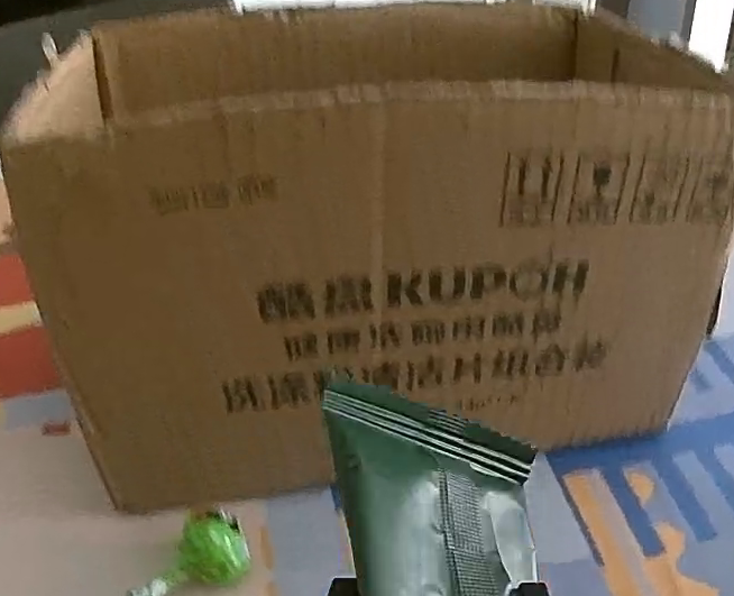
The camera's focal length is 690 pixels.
1. How much distance separates the camera from the surface at (124,287)?
1) 19 centimeters 2) 54 centimeters 3) 38 centimeters 4) 27 centimeters
1
2. how far away is the surface at (218,578) from the camera in this shot
1) 12 centimeters 2) 21 centimeters 3) 38 centimeters
2
3. Work out how far the surface at (558,269) is from the camera's viewpoint.
1) 38 centimeters 2) 21 centimeters 3) 6 centimeters 4) 12 centimeters
2
